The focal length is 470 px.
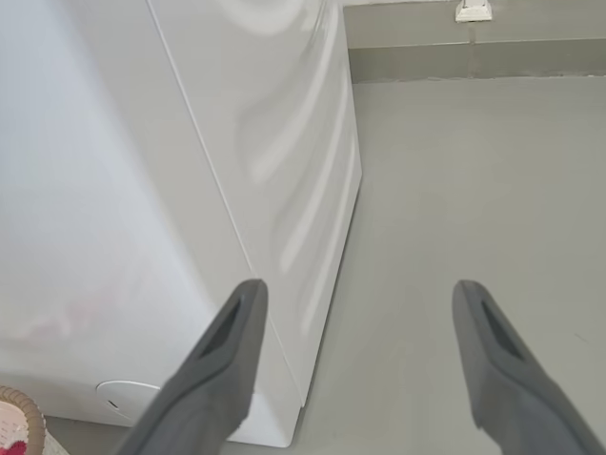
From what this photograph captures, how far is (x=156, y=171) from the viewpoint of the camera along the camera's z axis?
215mm

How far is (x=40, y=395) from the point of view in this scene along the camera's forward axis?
17.54 inches

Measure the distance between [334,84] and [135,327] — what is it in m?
0.329

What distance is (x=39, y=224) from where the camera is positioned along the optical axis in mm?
250

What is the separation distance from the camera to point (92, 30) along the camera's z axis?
174 mm

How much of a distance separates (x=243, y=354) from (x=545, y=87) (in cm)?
87.1

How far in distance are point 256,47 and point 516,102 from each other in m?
0.615

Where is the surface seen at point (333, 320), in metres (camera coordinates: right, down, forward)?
(0.035, 0.103, 0.523)

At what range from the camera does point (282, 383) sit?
389mm

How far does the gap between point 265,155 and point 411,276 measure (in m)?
0.287

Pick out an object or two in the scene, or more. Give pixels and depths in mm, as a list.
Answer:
- washing machine (136, 113): 200 mm

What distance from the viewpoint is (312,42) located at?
42.1 centimetres

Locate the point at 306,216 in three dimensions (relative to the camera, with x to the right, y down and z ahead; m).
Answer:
(0.004, -0.011, 0.429)

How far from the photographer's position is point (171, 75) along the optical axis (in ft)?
0.728

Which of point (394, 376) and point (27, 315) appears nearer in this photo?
point (27, 315)

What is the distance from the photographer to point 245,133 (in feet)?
0.978

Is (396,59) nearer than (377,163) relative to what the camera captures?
No

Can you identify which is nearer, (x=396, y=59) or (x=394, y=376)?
(x=394, y=376)
